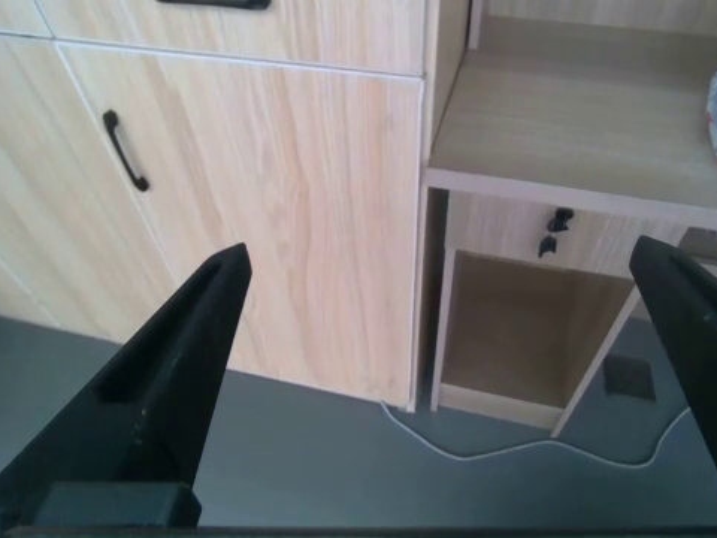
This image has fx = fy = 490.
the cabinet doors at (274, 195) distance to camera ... 70 centimeters
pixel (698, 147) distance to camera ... 61 centimeters
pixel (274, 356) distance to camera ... 105 centimeters
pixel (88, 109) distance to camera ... 69 centimeters
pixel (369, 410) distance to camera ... 114 centimeters
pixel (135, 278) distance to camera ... 99 centimeters
